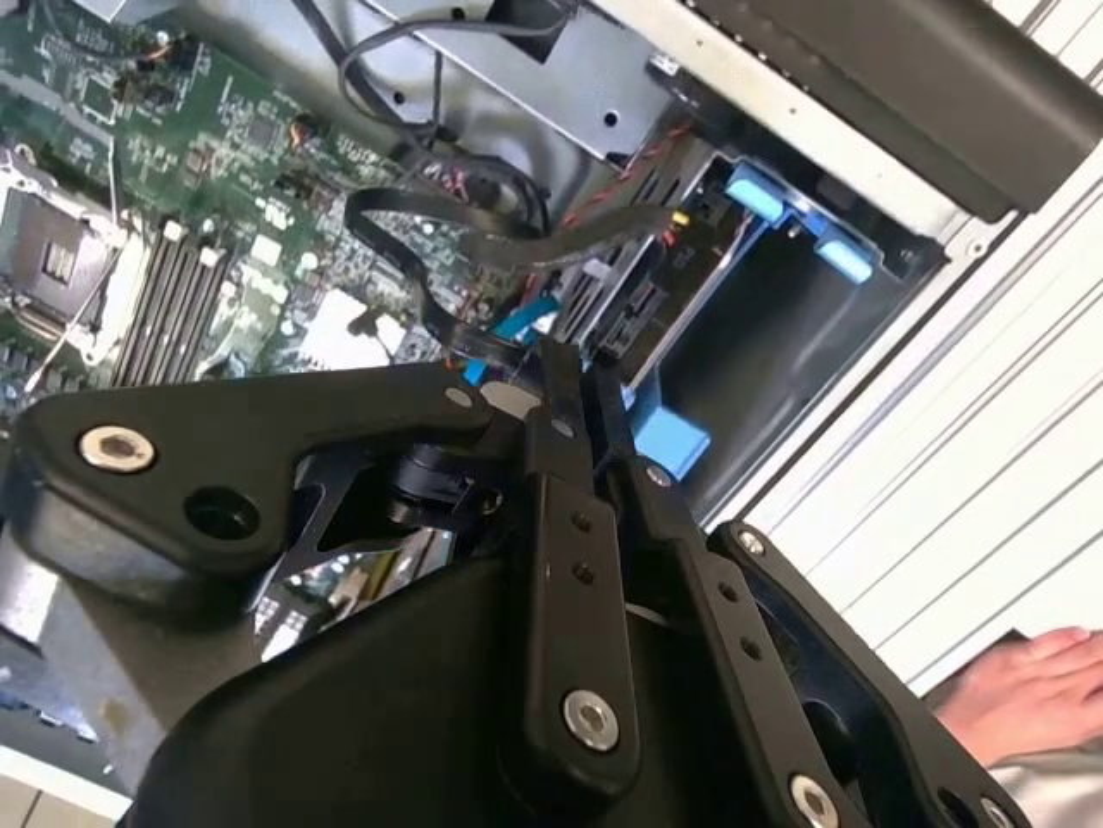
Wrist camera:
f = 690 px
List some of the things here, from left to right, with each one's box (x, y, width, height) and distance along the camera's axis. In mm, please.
1. green motherboard: [0, 0, 507, 407], 330 mm
2. black cable: [291, 0, 145, 143], 307 mm
3. black cable: [338, 14, 231, 103], 228 mm
4. black cable: [433, 154, 119, 81], 331 mm

